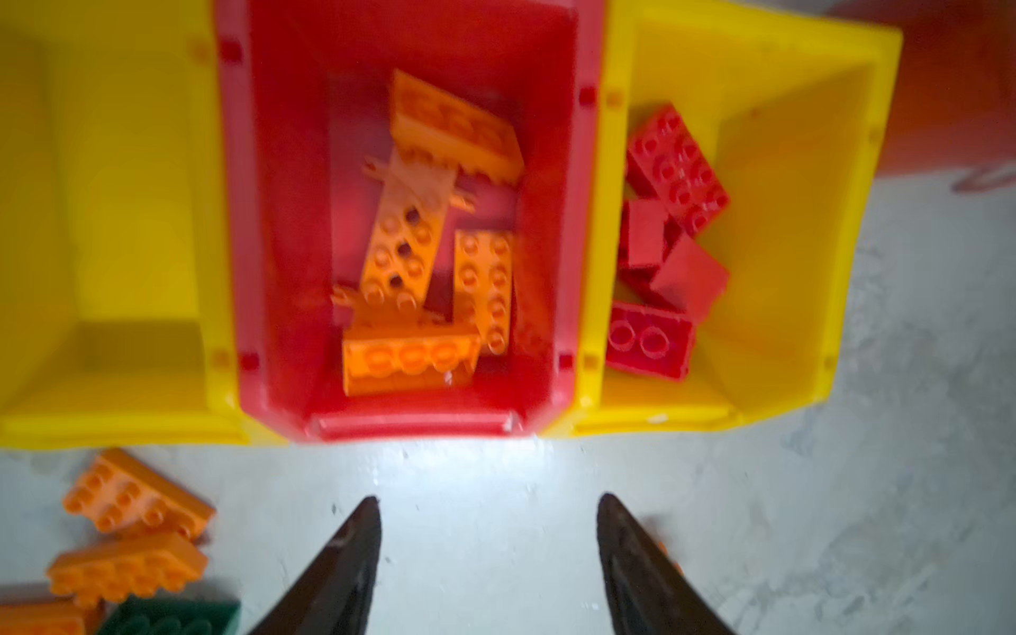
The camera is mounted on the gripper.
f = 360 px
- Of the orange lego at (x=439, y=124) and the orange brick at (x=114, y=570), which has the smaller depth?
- The orange lego, I think.
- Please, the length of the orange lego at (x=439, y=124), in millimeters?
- Approximately 63 mm.
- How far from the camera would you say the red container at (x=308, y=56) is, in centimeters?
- Close to 14.8 cm.
